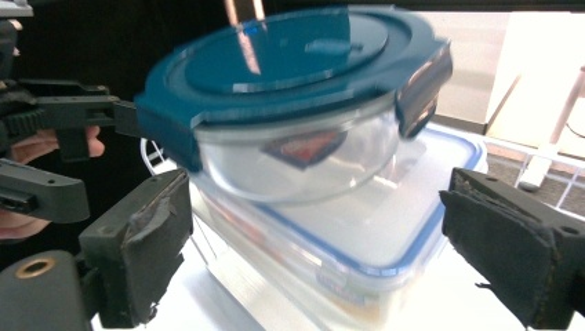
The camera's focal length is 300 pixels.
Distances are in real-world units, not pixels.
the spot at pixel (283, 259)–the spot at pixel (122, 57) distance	110.9 centimetres
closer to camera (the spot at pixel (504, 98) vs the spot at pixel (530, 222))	The spot at pixel (530, 222)
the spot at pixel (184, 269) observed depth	47.4 centimetres
